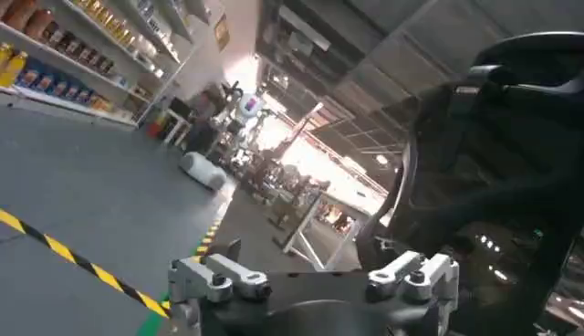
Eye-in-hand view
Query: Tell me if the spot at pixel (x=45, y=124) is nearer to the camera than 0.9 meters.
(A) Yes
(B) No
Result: (B) No
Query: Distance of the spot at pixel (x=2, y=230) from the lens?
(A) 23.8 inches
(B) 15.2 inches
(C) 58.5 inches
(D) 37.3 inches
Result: (D) 37.3 inches
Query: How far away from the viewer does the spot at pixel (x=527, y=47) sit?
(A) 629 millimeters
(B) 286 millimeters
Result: (A) 629 millimeters
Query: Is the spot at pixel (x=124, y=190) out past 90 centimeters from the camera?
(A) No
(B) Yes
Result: (B) Yes
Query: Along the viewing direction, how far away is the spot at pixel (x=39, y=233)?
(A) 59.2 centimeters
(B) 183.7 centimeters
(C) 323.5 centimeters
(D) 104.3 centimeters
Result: (D) 104.3 centimeters
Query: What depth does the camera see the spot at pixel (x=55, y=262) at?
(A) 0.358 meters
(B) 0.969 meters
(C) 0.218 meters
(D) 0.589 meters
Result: (B) 0.969 meters
